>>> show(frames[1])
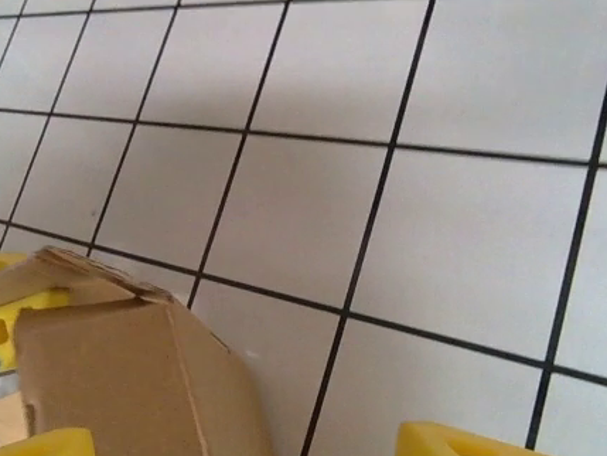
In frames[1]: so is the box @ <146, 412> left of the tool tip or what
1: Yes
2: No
1: Yes
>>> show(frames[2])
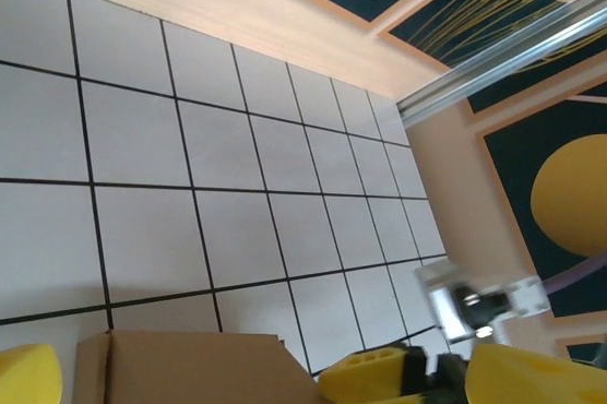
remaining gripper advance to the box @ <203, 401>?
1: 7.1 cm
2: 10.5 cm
2: 10.5 cm
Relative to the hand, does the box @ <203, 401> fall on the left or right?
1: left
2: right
1: left
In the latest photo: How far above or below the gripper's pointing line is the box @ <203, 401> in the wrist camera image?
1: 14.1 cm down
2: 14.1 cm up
1: 14.1 cm down
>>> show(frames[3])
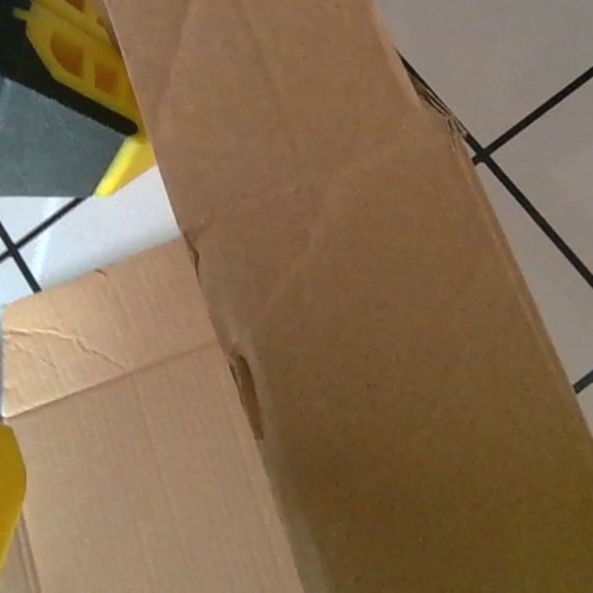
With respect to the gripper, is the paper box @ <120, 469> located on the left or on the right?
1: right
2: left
2: left
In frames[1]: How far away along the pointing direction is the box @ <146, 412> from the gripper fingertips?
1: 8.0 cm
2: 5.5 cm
2: 5.5 cm
